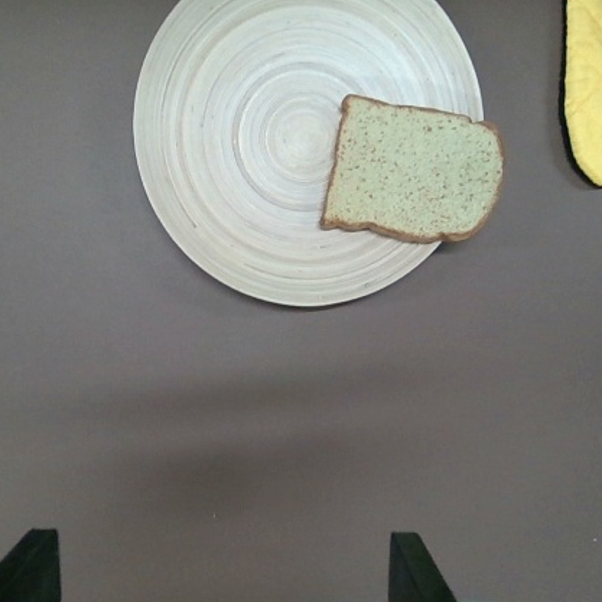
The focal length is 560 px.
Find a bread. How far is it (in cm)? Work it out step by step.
Pixel: (417, 172)
Edges: (335, 160), (498, 190)
Apparent span = √((498 − 335)² + (190 − 160)²) = 166 px
Physical span ≈ 13.9 cm
Depth = focal length × physical span / apparent span = 560 × 13.9 / 166 = 46.9 cm
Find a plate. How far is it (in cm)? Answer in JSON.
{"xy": [253, 64], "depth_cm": 49.5}
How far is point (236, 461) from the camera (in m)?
0.542
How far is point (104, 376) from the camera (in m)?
0.528
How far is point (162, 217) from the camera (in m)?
0.495
